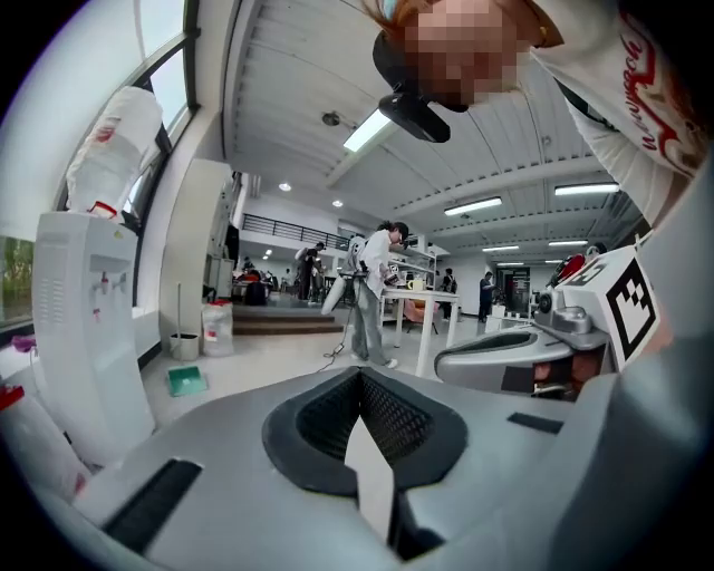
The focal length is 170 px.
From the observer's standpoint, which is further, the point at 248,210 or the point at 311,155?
the point at 248,210

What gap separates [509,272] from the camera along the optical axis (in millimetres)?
4984

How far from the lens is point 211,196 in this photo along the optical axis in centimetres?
119.1

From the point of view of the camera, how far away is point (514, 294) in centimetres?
487.6

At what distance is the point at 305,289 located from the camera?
453.4 cm

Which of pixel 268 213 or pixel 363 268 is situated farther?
pixel 268 213

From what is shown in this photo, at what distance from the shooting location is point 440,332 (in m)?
3.210

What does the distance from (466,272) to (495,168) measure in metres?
3.880

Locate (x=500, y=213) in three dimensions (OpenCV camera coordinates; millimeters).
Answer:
(3623, -1785, 3337)

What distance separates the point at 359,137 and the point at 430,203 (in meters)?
2.331

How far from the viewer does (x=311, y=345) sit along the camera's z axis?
197.9cm

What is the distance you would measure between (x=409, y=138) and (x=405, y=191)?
1425 millimetres

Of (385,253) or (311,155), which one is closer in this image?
(385,253)

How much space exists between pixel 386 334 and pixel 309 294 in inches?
101.78

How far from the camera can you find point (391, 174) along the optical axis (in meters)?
2.832

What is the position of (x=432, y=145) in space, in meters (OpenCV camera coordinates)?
(1.105, -2.058, 1.961)

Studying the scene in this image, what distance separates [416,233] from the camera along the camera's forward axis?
5193 millimetres
